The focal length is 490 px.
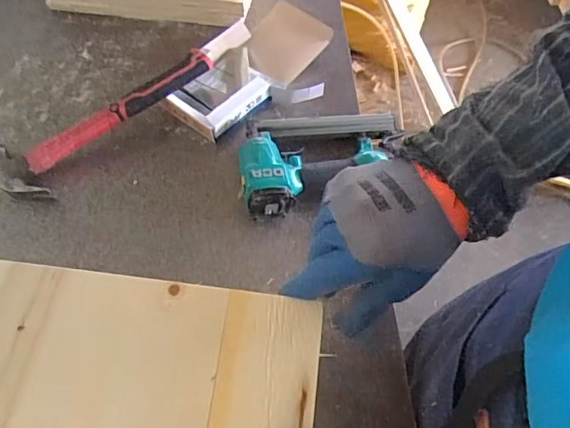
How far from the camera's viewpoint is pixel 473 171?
12.88 inches

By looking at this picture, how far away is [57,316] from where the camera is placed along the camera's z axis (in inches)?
14.02

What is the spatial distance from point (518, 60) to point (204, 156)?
68.02 inches

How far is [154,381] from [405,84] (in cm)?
165.6

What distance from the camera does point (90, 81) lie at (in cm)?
78.7

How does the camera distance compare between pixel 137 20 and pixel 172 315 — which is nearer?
pixel 172 315

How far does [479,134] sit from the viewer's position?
330 mm

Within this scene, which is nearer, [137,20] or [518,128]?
[518,128]

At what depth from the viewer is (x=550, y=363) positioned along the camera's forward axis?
0.290 meters

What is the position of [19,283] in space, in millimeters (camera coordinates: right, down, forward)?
(-197, 51, 367)

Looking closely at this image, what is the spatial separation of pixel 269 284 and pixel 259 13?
1.576ft

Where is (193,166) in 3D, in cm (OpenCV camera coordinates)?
(-12.6, -6.6, 68.1)

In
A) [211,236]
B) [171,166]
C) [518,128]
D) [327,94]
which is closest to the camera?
[518,128]

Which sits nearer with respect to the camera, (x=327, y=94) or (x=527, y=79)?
(x=527, y=79)

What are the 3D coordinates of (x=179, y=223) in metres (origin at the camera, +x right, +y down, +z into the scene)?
(-0.136, 0.012, 0.634)

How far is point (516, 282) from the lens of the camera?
0.453 m

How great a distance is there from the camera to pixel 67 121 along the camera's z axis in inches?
29.31

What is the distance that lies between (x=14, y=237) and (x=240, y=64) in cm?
40.8

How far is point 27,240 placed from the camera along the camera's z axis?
2.066 ft

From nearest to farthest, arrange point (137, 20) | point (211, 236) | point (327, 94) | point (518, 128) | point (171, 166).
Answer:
point (518, 128)
point (211, 236)
point (171, 166)
point (327, 94)
point (137, 20)

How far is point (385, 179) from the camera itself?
344 millimetres

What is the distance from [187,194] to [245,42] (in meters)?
0.296

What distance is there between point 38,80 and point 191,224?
1.275 feet
